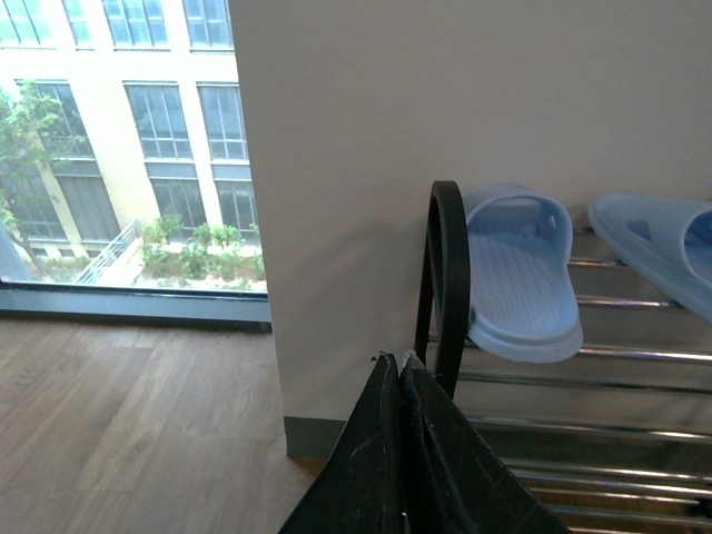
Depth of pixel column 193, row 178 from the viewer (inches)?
about 37.1 inches
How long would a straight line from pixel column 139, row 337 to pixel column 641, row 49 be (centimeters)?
about 103.3 centimeters
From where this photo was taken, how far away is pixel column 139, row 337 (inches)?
about 39.8 inches
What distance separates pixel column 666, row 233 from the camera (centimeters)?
about 36.1 centimeters
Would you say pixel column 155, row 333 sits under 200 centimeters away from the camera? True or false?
true
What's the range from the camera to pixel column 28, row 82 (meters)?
about 0.830 meters
